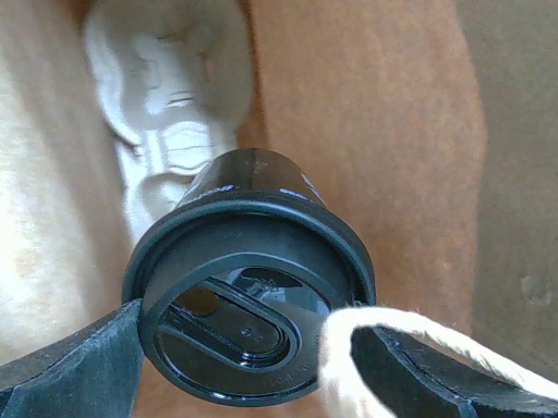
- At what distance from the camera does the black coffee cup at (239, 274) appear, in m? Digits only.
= 0.132
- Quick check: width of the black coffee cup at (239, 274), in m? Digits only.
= 0.081
